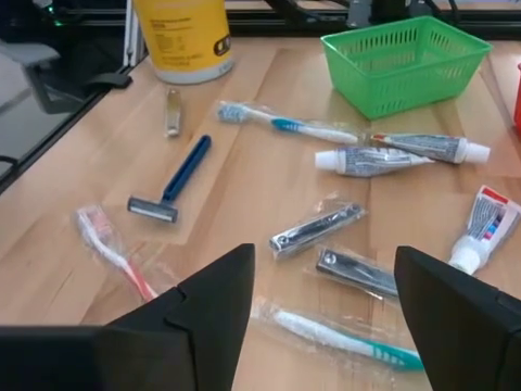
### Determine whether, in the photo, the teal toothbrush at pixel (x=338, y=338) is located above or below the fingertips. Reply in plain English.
The teal toothbrush at pixel (x=338, y=338) appears below the fingertips in the photo.

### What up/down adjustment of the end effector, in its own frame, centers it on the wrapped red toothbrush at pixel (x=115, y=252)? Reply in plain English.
In the end effector's frame, the vertical correction needed to align with the wrapped red toothbrush at pixel (x=115, y=252) is 2.9 in down.

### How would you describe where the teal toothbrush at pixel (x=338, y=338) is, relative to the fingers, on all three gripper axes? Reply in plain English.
The fingertips will meet the teal toothbrush at pixel (x=338, y=338) after a gripper-frame move of 0.5 in right, 3.7 in down and 2.7 in forward.

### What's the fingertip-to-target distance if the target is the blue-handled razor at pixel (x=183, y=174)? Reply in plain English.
The Euclidean distance from the gripper fingertips to the blue-handled razor at pixel (x=183, y=174) is 9.3 in.

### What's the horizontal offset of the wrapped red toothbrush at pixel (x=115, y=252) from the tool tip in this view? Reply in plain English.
Measured sideways from the fingers, the position of the wrapped red toothbrush at pixel (x=115, y=252) is 5.8 in left.

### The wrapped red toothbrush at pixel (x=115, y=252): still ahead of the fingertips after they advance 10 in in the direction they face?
no

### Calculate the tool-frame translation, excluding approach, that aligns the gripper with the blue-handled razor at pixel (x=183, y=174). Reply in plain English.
Aligning the claw with the blue-handled razor at pixel (x=183, y=174) in the gripper frame takes 4.5 in left and 1.4 in down.

